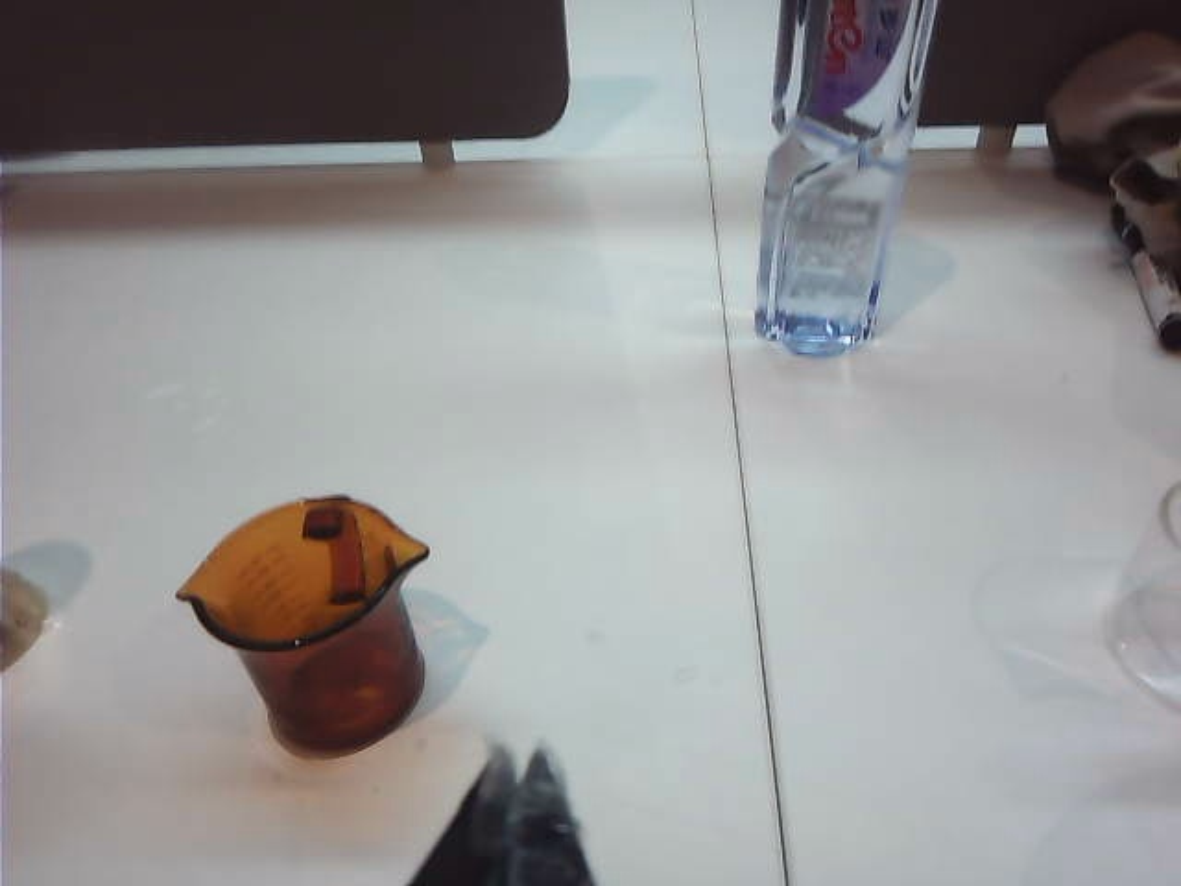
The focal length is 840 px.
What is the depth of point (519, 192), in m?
0.588
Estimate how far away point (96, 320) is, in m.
0.484
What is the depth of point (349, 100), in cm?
59.0
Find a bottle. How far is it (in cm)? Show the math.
Location: (851, 59)
Endpoints: (768, 168), (902, 180)
Size in the image = sqrt((902 - 768)^2 + (180 - 168)^2) = 135 px
Real size ≈ 5.8 cm
Depth = focal length * real size / size in the image = 840 * 5.8 / 135 = 36.1 cm
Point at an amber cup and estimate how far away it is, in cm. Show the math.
Location: (298, 589)
Endpoints: (262, 515), (404, 717)
Size in the image = sqrt((404 - 262)^2 + (717 - 515)^2) = 247 px
Real size ≈ 7.9 cm
Depth = focal length * real size / size in the image = 840 * 7.9 / 247 = 26.9 cm
